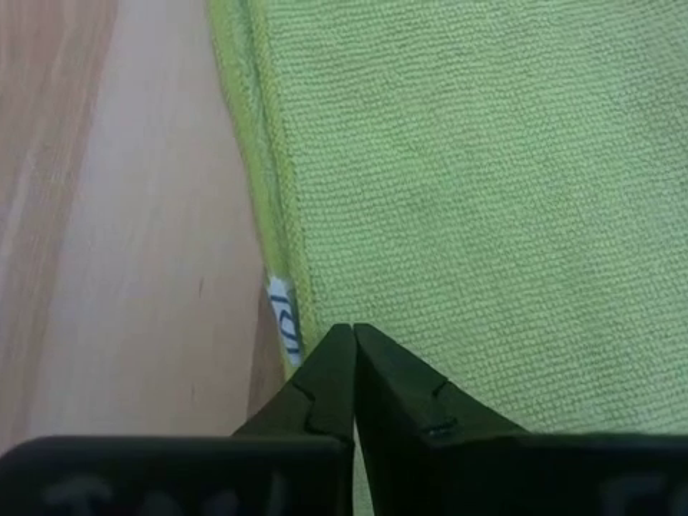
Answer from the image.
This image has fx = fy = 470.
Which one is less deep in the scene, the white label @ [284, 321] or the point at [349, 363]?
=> point at [349, 363]
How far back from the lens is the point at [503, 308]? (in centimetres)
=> 12.9
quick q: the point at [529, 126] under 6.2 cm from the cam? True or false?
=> false
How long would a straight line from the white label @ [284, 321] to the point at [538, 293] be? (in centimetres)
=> 6.9
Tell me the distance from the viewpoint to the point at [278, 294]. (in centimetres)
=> 12.2
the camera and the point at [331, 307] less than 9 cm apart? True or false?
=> false
